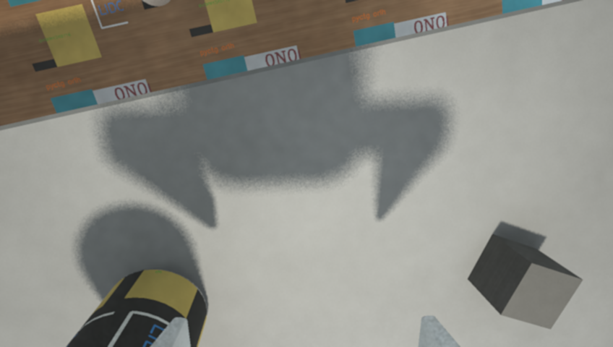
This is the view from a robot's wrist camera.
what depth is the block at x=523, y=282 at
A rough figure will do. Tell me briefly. I'd estimate 162 mm.
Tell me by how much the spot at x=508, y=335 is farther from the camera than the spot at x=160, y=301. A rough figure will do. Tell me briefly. 58 mm behind.
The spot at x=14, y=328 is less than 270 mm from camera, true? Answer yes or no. yes
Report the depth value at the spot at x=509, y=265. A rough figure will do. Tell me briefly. Its depth is about 171 mm.
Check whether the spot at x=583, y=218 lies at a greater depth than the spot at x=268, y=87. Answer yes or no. yes
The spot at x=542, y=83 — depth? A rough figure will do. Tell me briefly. The spot at x=542, y=83 sits about 166 mm away.
